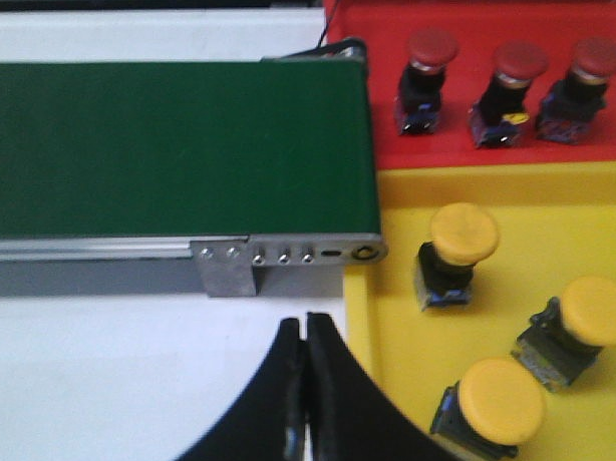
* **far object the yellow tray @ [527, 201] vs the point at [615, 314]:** The yellow tray @ [527, 201]
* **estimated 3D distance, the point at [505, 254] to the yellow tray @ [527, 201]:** 0.05 meters
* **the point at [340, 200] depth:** 0.30 meters
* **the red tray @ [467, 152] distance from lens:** 0.37 meters
